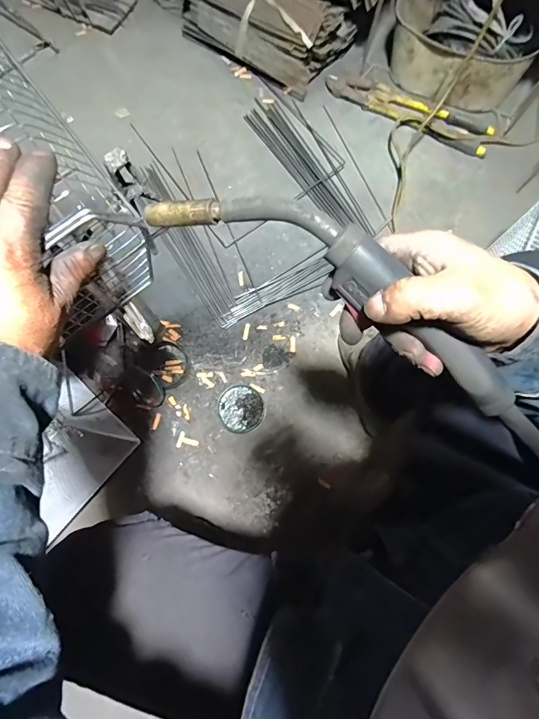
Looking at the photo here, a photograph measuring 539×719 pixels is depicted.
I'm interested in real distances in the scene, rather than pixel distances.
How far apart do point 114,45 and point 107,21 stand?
0.06 m

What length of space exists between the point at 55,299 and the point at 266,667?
259mm

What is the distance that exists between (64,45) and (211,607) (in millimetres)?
1310

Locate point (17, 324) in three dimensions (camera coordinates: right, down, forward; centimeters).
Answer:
(-13.8, -1.9, 21.5)

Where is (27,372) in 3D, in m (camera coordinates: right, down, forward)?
(-0.132, 0.007, 0.213)

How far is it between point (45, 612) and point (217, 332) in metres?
0.70

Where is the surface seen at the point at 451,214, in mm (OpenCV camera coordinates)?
(436, -348, 938)

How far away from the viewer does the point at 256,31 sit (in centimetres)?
87.4

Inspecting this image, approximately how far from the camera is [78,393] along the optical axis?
2.412 ft

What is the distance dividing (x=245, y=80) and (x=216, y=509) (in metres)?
1.02

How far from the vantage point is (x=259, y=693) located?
232mm

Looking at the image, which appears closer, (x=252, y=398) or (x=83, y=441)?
(x=83, y=441)

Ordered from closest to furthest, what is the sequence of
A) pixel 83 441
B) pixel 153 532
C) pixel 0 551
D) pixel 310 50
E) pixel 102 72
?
pixel 0 551 → pixel 153 532 → pixel 83 441 → pixel 310 50 → pixel 102 72

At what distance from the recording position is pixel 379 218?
914mm

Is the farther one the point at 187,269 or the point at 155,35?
the point at 155,35

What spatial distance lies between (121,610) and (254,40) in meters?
1.10

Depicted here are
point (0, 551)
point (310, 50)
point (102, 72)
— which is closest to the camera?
point (0, 551)

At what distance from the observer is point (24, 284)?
218 mm

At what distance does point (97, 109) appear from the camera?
0.97 metres

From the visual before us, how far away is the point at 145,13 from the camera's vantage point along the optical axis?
1010 mm

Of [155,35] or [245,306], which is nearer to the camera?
[245,306]

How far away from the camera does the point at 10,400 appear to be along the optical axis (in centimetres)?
20.4

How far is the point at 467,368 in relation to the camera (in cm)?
25.4
